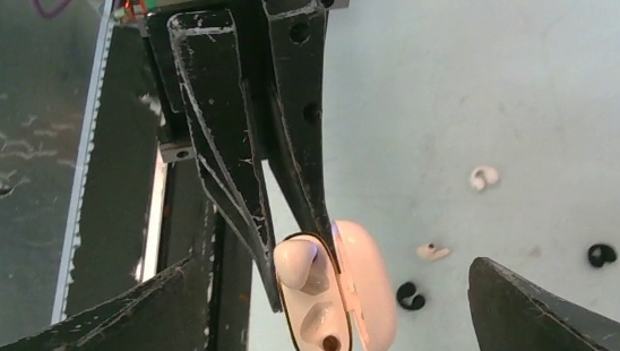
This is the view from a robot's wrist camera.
Can you tell me whether the spot at <80, 7> or the spot at <173, 101> is closer to the camera?
[1] the spot at <173, 101>
[2] the spot at <80, 7>
[1]

Is the spot at <66, 123> less than 300 millimetres out from the lens?
[1] No
[2] Yes
[1]

How far away from the viewer does the spot at <318, 300> sit?
[1] 381 millimetres
[2] 179 millimetres
[2]

Depth to the spot at <146, 150>, please.
[1] 459 millimetres
[2] 229 millimetres
[3] 57 millimetres
[4] 114 millimetres
[1]

Check if the spot at <263, 325> is closer to camera than the spot at <551, 117>.
[1] Yes
[2] No
[1]

